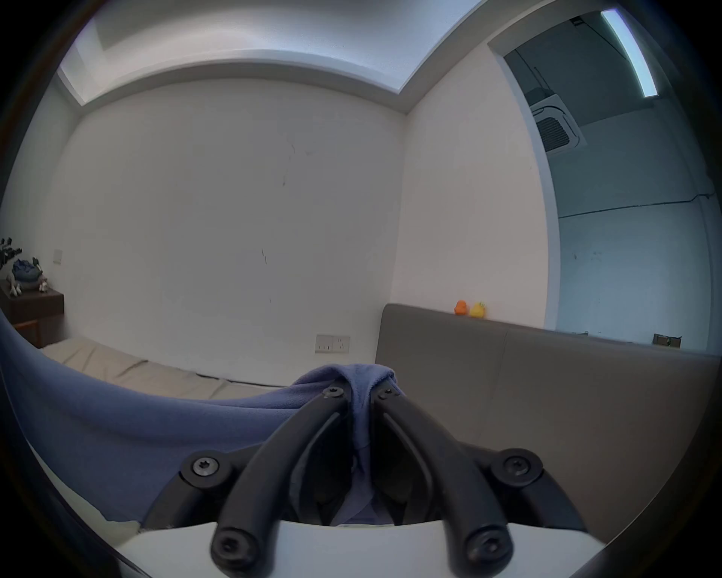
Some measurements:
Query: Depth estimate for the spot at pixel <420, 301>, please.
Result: From the viewpoint of this photo, the spot at pixel <420, 301> is 0.881 metres away.
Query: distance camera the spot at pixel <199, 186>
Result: The z-distance from the camera to the spot at pixel <199, 186> is 0.803 metres.
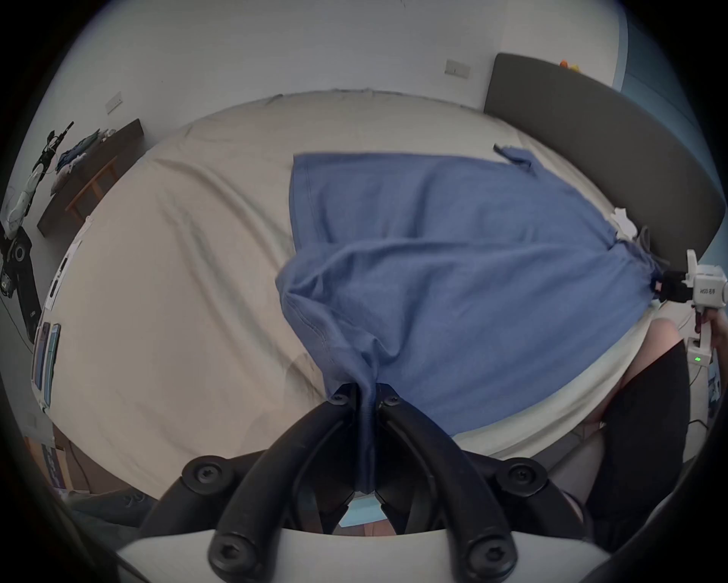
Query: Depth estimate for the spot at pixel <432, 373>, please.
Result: From the viewpoint of this photo, the spot at pixel <432, 373> is 0.151 metres away.
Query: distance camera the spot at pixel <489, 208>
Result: The z-distance from the camera to the spot at pixel <489, 208> is 0.242 metres.
